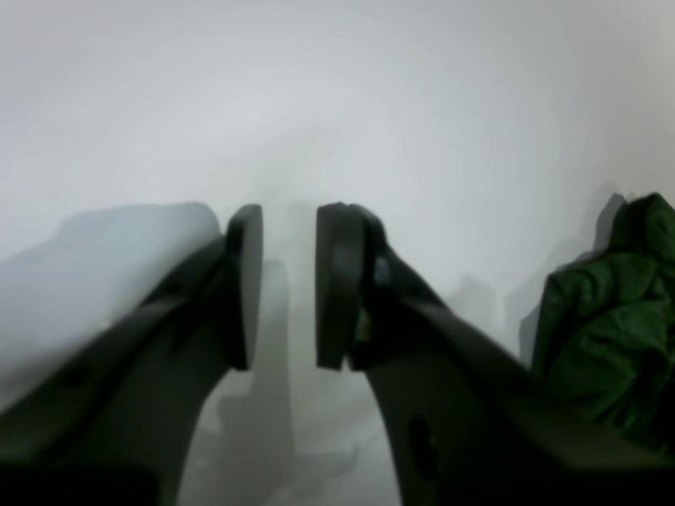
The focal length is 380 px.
In this image, the depth of the point at (97, 270) is roughly 12.4 cm.
The camera is separated from the point at (78, 95) by 11.5 cm.
Between the point at (474, 447) and the point at (97, 270), the distance is 12.4 cm.
The camera sees the point at (474, 447) at a depth of 6.2 cm.
The depth of the point at (3, 380) is 11.3 cm.
The segment joining the point at (411, 150) and the point at (259, 34) has a length of 8.8 cm.
Between the point at (41, 413) and the point at (411, 150), the one that comes first in depth is the point at (41, 413).
The point at (259, 34) has a depth from the camera of 14.4 cm.
